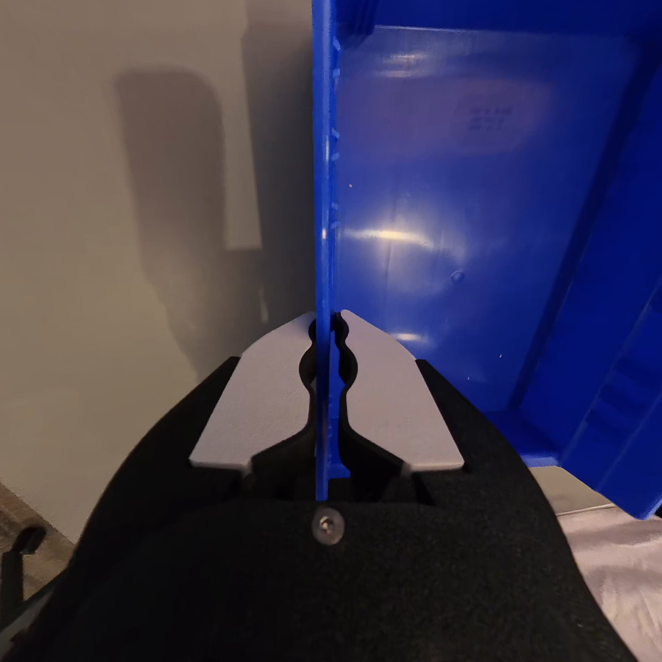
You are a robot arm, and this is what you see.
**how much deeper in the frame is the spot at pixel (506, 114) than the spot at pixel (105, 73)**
0.022 m

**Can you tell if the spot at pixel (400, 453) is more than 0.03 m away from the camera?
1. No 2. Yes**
2.

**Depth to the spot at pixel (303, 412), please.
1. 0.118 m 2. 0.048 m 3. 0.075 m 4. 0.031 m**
3.

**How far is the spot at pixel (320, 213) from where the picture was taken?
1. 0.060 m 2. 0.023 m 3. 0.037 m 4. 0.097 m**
4.

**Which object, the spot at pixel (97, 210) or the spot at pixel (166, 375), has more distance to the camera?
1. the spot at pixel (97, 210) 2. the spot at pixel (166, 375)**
2.

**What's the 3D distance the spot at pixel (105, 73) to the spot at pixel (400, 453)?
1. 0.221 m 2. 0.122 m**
1.

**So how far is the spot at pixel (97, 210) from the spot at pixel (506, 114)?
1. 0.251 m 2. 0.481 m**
1.

